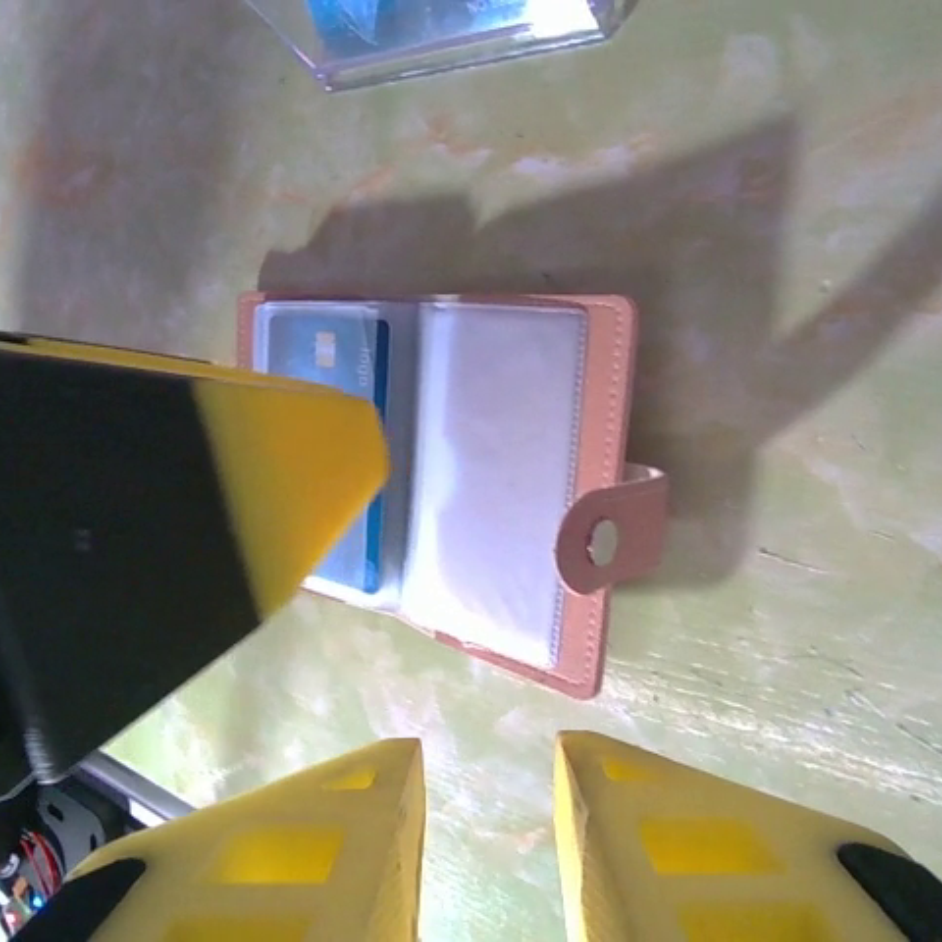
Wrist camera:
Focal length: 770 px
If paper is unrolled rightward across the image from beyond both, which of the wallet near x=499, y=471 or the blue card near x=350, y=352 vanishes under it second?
the wallet

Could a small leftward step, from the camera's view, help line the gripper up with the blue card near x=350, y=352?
yes

